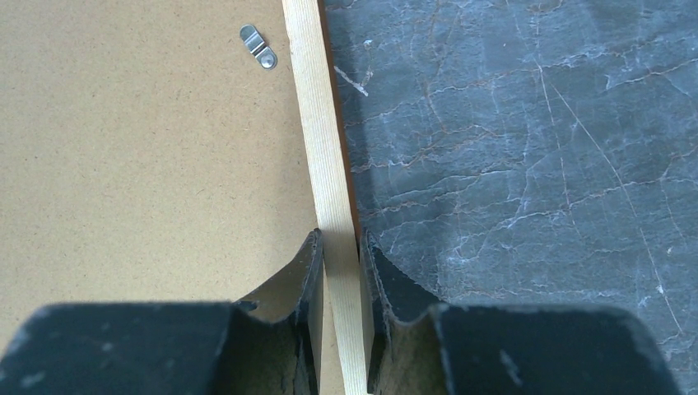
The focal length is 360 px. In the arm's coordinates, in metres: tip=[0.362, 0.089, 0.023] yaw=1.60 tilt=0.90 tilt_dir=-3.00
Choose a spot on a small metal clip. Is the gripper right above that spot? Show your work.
Small metal clip: at (255, 44)
Spot straight below the gripper: (343, 238)
Error right in the image ~ -0.041 m
Error up in the image ~ 0.085 m
Image right, in the arm's axes = (cos(yaw), sin(yaw)) = (cos(1.60), sin(1.60)) = (-0.029, 1.000)
Image up, in the arm's axes = (-sin(yaw), cos(yaw)) = (-1.000, -0.029)
Move = error right * image right + error up * image up = -0.041 * (-0.029, 1.000) + 0.085 * (-1.000, -0.029) = (-0.084, -0.043) m
Goal = tip + move = (0.362, 0.089) + (-0.084, -0.043) = (0.278, 0.046) m
Length of the move = sqrt((-0.084)**2 + (-0.043)**2) = 0.094 m
Lined up (within 0.02 m)? 0.094 >= 0.02, so no
